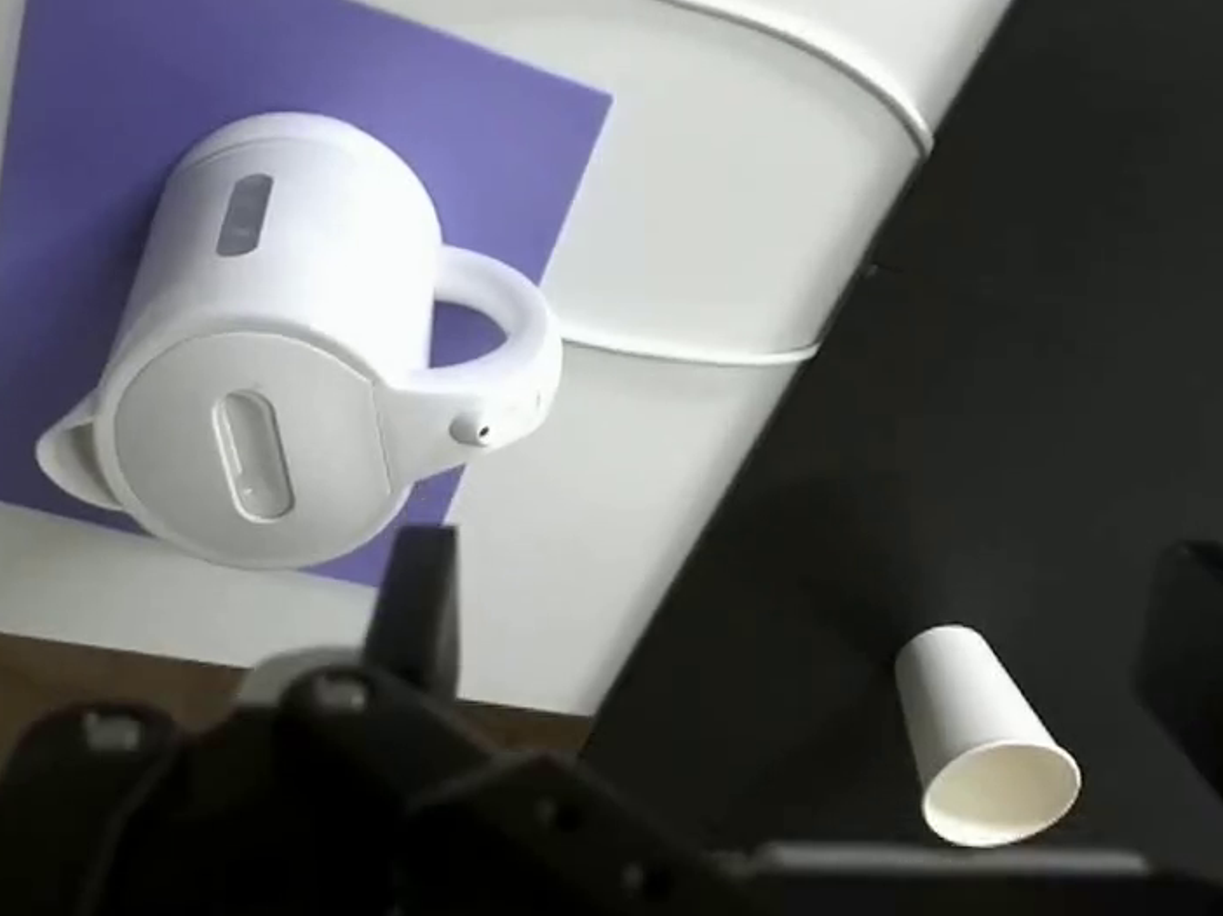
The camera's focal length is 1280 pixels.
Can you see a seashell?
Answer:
No
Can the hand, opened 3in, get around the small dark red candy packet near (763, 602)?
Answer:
Small dark red candy packet not found
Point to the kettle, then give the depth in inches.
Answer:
(298, 239), 19in
